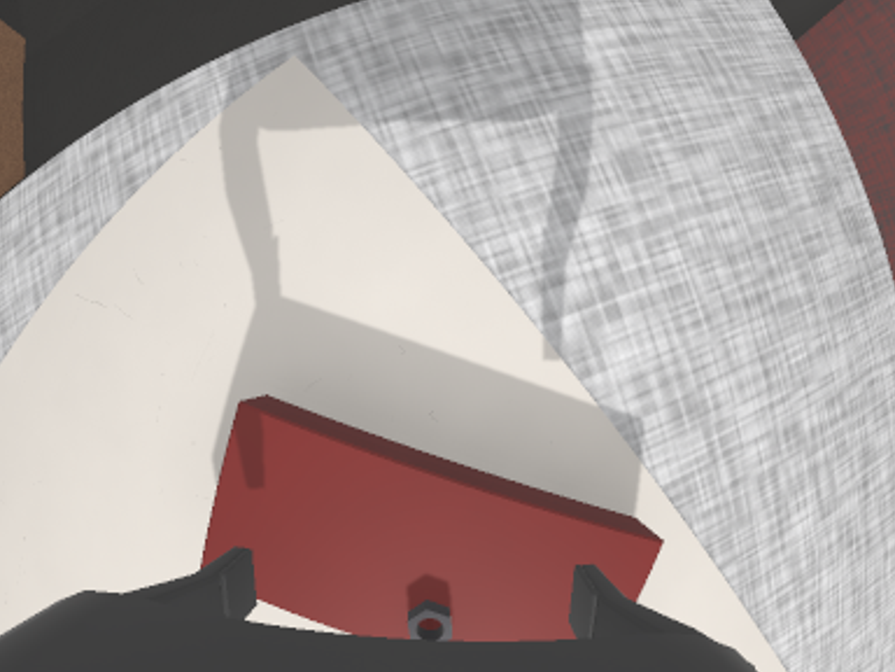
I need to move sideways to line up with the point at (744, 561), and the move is 13 centimetres right.
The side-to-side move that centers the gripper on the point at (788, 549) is 16 centimetres right.
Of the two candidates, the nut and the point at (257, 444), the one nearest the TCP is the nut.
